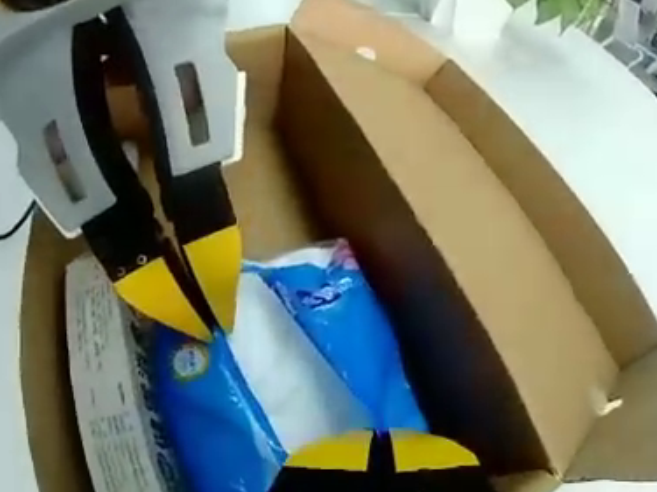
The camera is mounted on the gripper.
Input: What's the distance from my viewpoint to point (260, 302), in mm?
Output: Somewhere near 153 mm.
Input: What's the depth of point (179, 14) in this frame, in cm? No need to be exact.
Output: Estimated at 9 cm.
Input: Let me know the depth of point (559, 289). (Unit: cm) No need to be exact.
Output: Roughly 19 cm from the viewpoint.
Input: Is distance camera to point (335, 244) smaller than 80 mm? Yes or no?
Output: no
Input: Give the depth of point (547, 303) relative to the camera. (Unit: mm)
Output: Its depth is about 157 mm.
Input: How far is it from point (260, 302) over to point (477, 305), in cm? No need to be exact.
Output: That's roughly 9 cm.
